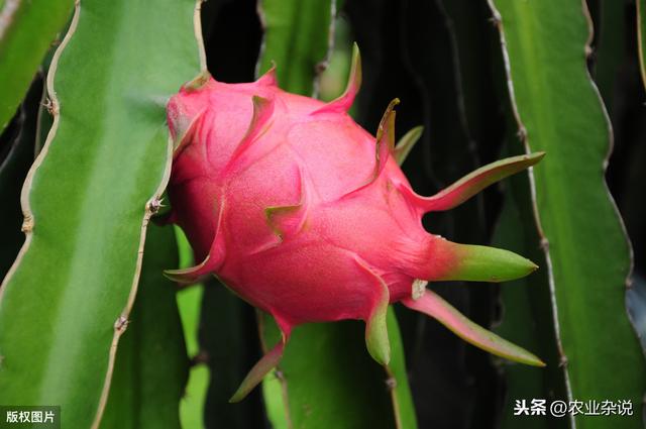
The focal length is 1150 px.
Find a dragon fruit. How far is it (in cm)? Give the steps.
Location: (320, 213)
Opposite edges: (169, 125), (541, 361)
Size in the image = sqrt((541 - 169)^2 + (361 - 125)^2) = 441 px
Real size: about 16.0 cm
Distance from the camera = focal length * real size / size in the image = 1150 * 16.0 / 441 = 41.7 cm
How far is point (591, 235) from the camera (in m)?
0.495
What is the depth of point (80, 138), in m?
0.434
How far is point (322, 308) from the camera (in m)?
0.419
